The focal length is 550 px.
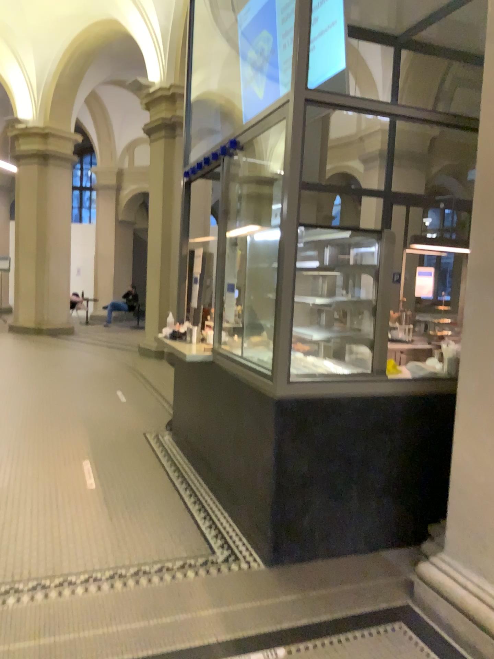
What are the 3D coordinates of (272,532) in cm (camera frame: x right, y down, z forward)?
(15, 117, 304)

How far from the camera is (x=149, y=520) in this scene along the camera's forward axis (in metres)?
3.42

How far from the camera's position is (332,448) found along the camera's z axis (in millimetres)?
3096

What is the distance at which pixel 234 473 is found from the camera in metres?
3.51

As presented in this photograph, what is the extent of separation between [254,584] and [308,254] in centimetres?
214

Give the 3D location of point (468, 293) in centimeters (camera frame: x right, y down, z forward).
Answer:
(101, -13, 249)

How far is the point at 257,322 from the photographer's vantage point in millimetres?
4352

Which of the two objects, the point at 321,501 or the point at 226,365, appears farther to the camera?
the point at 226,365

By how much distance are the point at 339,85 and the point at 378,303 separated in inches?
51.3

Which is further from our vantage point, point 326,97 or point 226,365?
point 226,365

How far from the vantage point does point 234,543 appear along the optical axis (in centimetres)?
318

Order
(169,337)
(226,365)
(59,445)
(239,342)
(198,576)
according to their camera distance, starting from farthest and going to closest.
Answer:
(59,445)
(169,337)
(239,342)
(226,365)
(198,576)

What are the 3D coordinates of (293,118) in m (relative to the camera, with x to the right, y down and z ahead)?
(0.24, -1.05, 2.83)

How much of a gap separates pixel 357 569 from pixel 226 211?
2.46 meters

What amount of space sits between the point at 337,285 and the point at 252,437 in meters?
1.28

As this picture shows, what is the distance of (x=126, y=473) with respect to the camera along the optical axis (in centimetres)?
417

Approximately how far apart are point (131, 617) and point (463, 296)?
2.09m

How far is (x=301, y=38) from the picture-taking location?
111 inches

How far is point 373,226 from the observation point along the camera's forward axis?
3.29 m

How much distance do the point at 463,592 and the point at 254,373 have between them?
150cm

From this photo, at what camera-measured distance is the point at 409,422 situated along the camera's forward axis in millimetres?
3279

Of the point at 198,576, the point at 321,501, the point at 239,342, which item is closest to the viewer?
the point at 198,576

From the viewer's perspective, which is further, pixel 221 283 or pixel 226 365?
pixel 221 283
